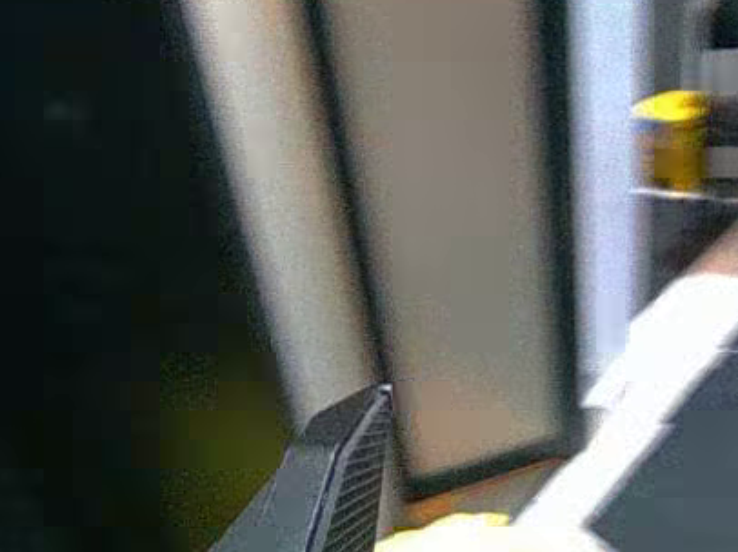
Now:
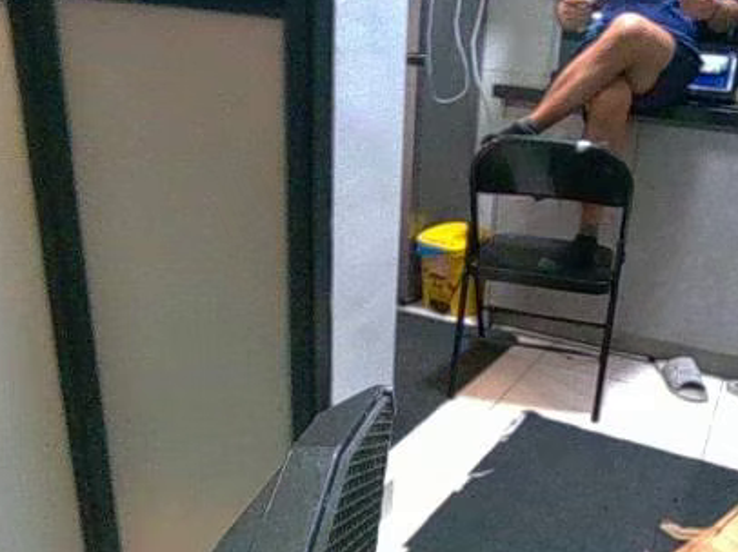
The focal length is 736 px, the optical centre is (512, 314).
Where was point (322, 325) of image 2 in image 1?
[572, 203]
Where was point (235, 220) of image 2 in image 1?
[484, 100]
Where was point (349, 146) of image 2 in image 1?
[589, 6]
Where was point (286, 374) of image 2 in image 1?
[539, 255]
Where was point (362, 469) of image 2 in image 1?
on the gripper
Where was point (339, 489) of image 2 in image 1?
on the gripper
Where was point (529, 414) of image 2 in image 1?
out of view
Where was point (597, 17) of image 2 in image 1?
out of view
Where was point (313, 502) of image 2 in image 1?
on the gripper
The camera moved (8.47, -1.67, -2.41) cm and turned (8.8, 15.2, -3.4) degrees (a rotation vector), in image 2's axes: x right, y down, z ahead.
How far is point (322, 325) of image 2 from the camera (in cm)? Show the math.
Same point in image 1: (572, 203)
Lens distortion: small
Without the rotation = (572, 203) rotated by (-8.8, -15.2, 3.4) degrees = (378, 315)
Disparity in x = 378 - 322 = 56 px
Pixels from centre = 378 - 512 = -134 px
Depth = (focal length · move right - pixels from centre · move ahead) / disparity = (736 · 8.47 - (-134) · (-2.41)) / 56 = (6233.92 - 322.94) / 56 = 5910.98 / 56 = 105.6 cm
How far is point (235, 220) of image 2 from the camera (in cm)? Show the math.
Same point in image 1: (484, 100)
Lens distortion: small
Without the rotation = (484, 100) rotated by (-8.8, -15.2, 3.4) degrees = (296, 205)
Disparity in x = 296 - 235 = 61 px
Pixels from centre = 296 - 512 = -216 px
Depth = (focal length · move right - pixels from centre · move ahead) / disparity = (736 · 8.47 - (-216) · (-2.41)) / 61 = (6233.92 - 520.56) / 61 = 5713.36 / 61 = 93.7 cm
